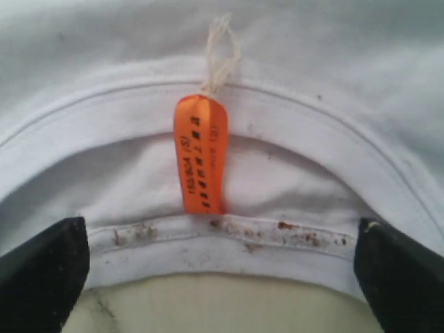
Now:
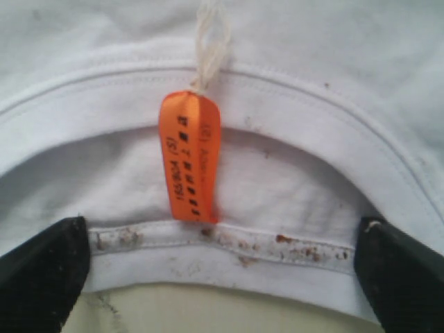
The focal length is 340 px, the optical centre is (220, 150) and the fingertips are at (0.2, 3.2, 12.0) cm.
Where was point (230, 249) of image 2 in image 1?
[237, 238]
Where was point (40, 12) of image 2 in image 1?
[64, 35]
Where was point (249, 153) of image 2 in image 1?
[253, 155]
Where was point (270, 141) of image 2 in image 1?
[270, 146]
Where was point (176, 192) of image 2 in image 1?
[188, 186]
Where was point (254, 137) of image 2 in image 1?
[256, 142]
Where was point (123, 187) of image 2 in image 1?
[139, 188]
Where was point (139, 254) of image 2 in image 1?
[153, 248]
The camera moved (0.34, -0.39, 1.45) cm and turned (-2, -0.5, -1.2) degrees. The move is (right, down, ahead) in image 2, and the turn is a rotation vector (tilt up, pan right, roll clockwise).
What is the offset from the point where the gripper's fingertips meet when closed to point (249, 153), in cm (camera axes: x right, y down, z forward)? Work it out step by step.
In image 1: (253, 155)
Lens distortion: small, but the parallax is too slight for a reliable depth
Depth by eye: about 11.2 cm
Right of the camera = (x - centre x) * depth / focal length = (249 - 220) * 11.2 / 340 = 1.0 cm
Down from the camera = (y - centre y) * depth / focal length = (153 - 150) * 11.2 / 340 = 0.1 cm
From the fingertips = (right, down, depth) - fingertips = (1.0, 0.1, 11.2) - (0.2, 3.2, 12.0) = (0.8, -3.1, -0.8) cm
Would the fingertips close on that exact spot? no
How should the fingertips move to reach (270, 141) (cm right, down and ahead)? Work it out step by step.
In image 1: (270, 146)
Lens distortion: small
Corrected for the turn = (270, 146) rotated by (2, 0.5, 1.2) degrees = (273, 135)
Parallax in y = 135 - 141 = -6 px, too small to triangulate
Depth by eye: about 11.0 cm
Right of the camera = (x - centre x) * depth / focal length = (270 - 220) * 11.0 / 340 = 1.6 cm
Down from the camera = (y - centre y) * depth / focal length = (141 - 150) * 11.0 / 340 = -0.3 cm
From the fingertips = (right, down, depth) - fingertips = (1.6, -0.3, 11.0) - (0.2, 3.2, 12.0) = (1.4, -3.5, -1.0) cm
Would the fingertips close on that exact spot? no
